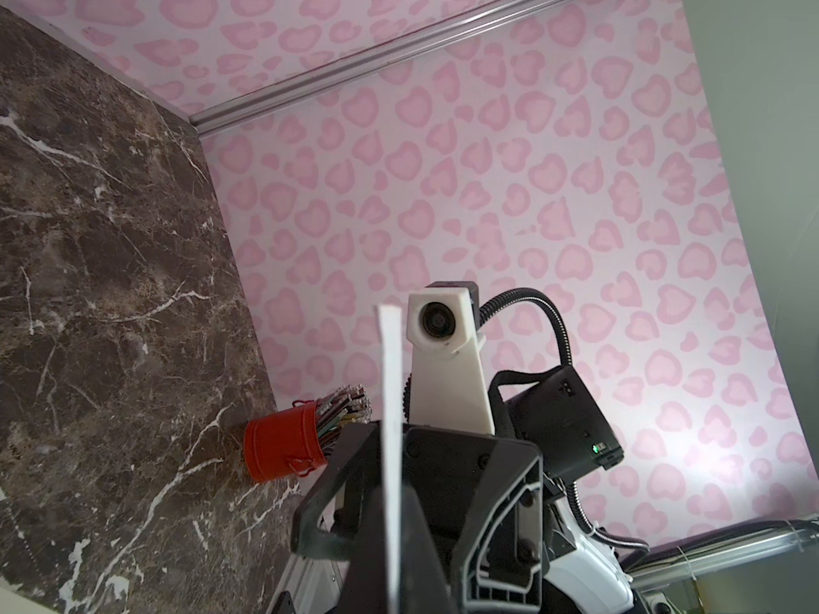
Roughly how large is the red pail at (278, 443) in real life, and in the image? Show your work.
Real span: about 11.1 cm
Edges: (244, 449), (317, 437)
Apparent span = sqrt((317 - 244)^2 + (449 - 437)^2) = 74 px
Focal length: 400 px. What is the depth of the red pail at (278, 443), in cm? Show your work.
Depth = focal length * real span / apparent span = 400 * 11.1 / 74 = 60.0 cm
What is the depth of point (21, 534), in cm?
28.4
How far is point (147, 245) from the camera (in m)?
0.510
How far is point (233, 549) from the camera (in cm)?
50.7
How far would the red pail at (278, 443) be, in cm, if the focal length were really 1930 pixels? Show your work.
Depth = focal length * real span / apparent span = 1930 * 11.1 / 74 = 289.5 cm
